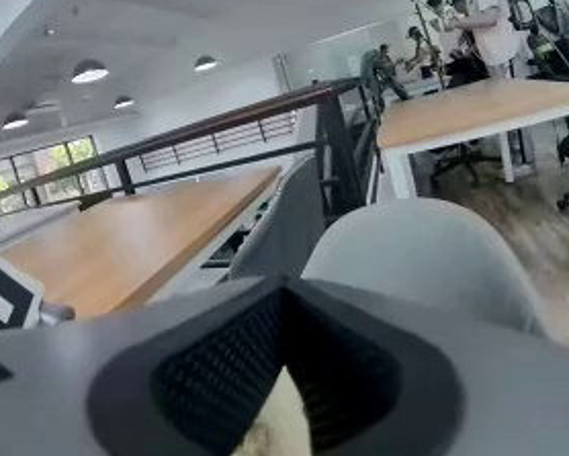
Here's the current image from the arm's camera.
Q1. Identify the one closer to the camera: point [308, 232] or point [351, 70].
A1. point [308, 232]

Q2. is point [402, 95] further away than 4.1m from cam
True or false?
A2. false

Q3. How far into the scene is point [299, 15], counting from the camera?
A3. 4.87m

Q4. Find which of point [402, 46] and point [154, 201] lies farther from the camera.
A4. point [402, 46]

